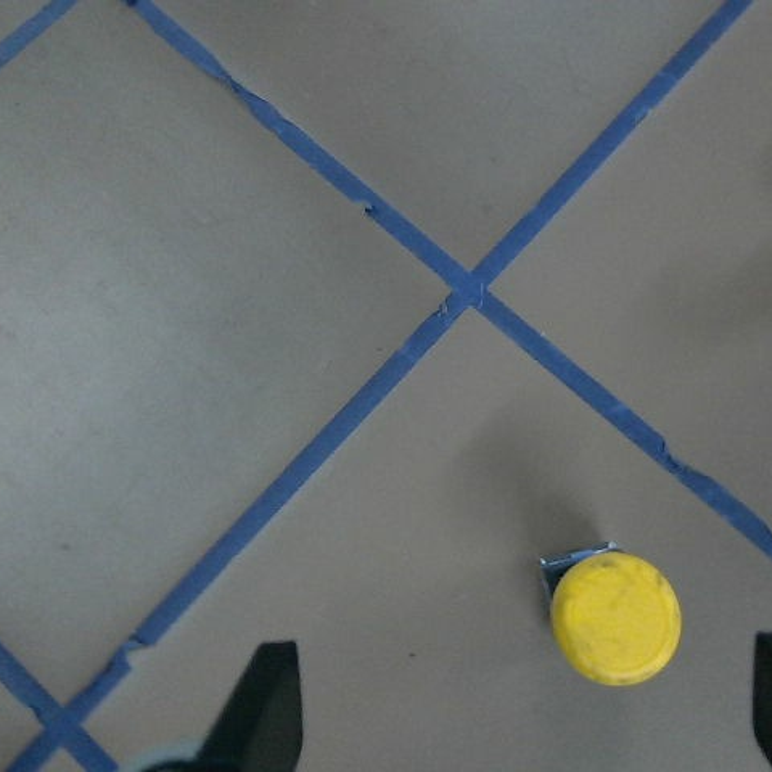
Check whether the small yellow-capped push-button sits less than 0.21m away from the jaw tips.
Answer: yep
